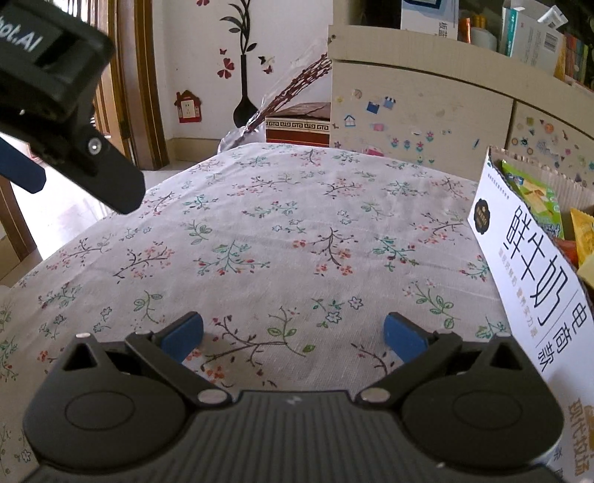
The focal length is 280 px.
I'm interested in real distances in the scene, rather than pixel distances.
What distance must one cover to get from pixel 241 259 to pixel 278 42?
0.865 meters

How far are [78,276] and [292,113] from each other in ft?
1.854

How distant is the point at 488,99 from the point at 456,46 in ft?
0.260

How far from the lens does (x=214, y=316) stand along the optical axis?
6.03 inches

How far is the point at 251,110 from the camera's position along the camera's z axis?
2.975ft

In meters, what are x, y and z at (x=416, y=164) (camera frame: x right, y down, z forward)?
(0.171, -0.122, 0.350)

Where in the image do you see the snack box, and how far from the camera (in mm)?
(520, 268), 134 mm

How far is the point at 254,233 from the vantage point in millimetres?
221

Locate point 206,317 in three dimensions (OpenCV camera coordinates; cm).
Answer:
(-5.2, 3.8, 15.2)

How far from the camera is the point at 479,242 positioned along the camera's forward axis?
8.15 inches

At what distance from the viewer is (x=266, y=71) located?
2.610 ft

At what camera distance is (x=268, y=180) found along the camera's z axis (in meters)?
0.306

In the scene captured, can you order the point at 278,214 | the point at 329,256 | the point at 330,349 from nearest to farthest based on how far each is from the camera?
1. the point at 330,349
2. the point at 329,256
3. the point at 278,214

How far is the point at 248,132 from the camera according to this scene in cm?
77.1

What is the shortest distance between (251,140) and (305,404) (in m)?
0.814

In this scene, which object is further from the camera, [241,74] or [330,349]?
[241,74]

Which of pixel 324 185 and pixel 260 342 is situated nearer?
pixel 260 342

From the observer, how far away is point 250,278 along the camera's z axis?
0.179 metres
